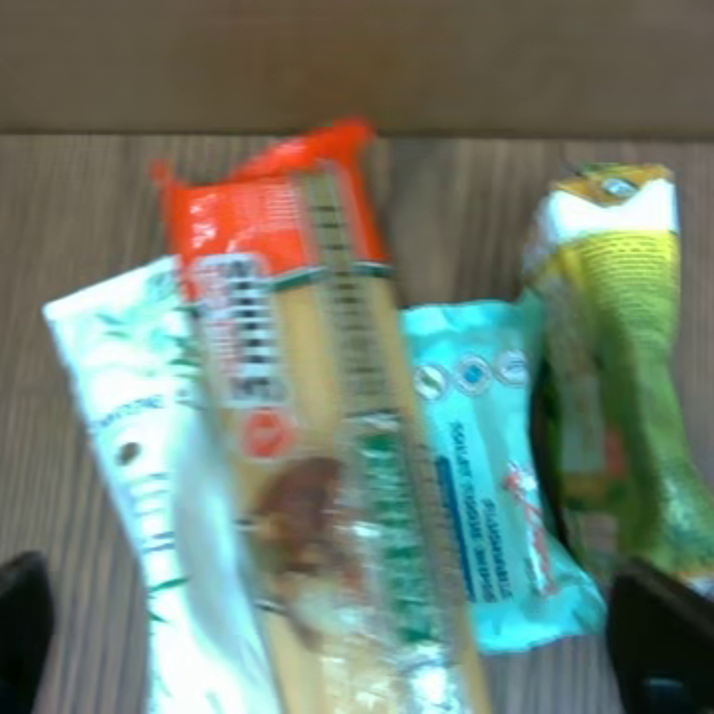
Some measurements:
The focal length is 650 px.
1. you need to point at the mint wipes pack at [534, 595] - up or down in your camera picture? Tell me briefly.
It's down.
2. Along the viewing direction, how far away is the packet at [639, 506]? In cm, please. Tell me briefly.
About 19.1 cm from the camera.
3. How far forward along the tool axis does the mint wipes pack at [534, 595] sit relative to the gripper's fingertips? In cm, please. Tell me briefly.
10.2 cm more.
4. In the left-right direction, how far is the mint wipes pack at [534, 595] from the fingers? In cm, please. Tell me briefly.
7.4 cm to the right, more or less.
5. How far do I need to slide sideways to line up with the packet at [639, 506]? In cm, please. Tell me briefly.
That's 9.2 cm to the right.
